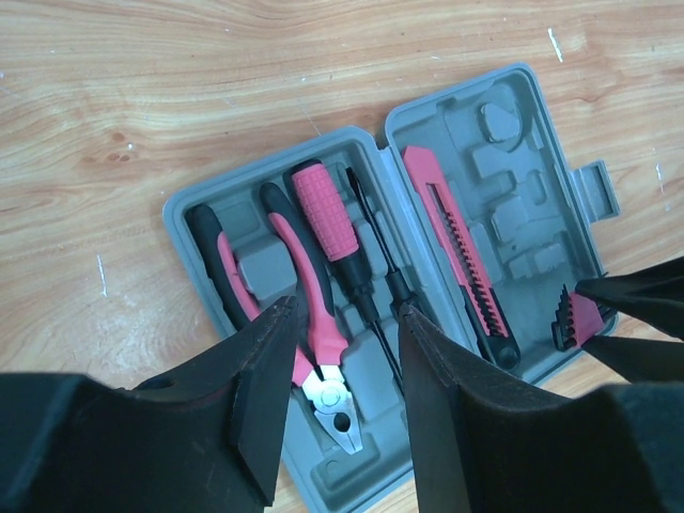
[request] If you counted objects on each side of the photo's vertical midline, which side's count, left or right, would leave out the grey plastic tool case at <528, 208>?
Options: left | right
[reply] left
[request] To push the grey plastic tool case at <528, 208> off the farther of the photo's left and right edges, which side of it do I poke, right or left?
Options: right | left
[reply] right
